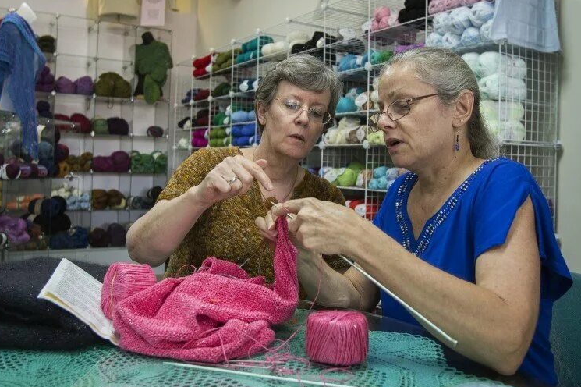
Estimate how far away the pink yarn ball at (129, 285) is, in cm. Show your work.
Edges: (102, 310), (151, 267)
Actual span: about 13.2 cm
Span in the image = sqrt((151 - 102)^2 + (310 - 267)^2) = 65 px
Focal length: about 560 px
Depth = focal length * actual span / span in the image = 560 * 13.2 / 65 = 113.7 cm
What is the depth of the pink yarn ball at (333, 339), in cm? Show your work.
Edges: (305, 338), (369, 338)
Actual span: about 11.4 cm
Span in the image = 369 - 305 = 64 px
Depth = focal length * actual span / span in the image = 560 * 11.4 / 64 = 99.8 cm
